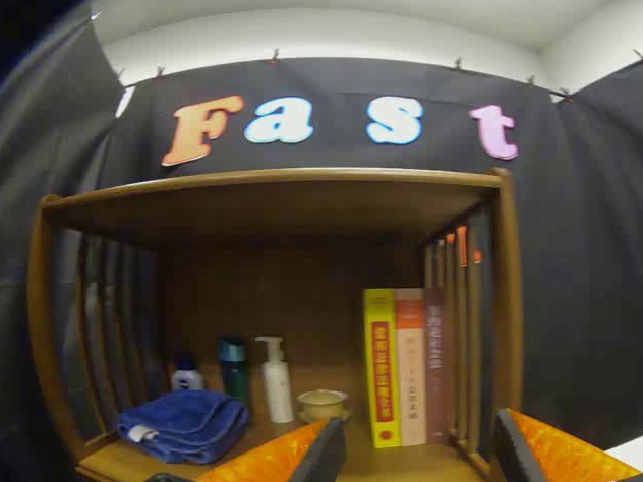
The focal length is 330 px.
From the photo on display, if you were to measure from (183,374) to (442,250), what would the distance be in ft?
1.783

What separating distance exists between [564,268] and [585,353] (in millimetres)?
441

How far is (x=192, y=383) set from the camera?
55.2cm

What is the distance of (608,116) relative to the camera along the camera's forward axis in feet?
3.538

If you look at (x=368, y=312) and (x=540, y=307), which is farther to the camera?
(x=540, y=307)

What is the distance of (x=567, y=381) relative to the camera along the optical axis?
0.955m

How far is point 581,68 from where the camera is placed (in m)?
1.327

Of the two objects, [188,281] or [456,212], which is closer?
[456,212]

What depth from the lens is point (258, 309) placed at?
67.8cm

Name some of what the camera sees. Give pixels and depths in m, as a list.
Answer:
- folded blue towel [186, 425]: 0.377 m
- white pump bottle [277, 378]: 0.572 m
- small cup [322, 404]: 0.511 m
- dark bottle [232, 366]: 0.574 m

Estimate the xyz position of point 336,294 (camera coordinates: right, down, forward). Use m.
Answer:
(0.029, 0.124, 0.677)

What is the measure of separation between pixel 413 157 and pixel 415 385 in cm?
104.4

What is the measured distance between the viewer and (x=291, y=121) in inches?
48.73

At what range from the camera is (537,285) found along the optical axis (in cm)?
108.3

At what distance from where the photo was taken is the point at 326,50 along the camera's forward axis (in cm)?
144.8

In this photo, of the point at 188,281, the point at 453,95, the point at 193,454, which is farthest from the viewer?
the point at 453,95

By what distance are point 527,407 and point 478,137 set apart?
133.5cm

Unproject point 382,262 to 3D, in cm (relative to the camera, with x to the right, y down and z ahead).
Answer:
(12.5, 5.2, 68.5)
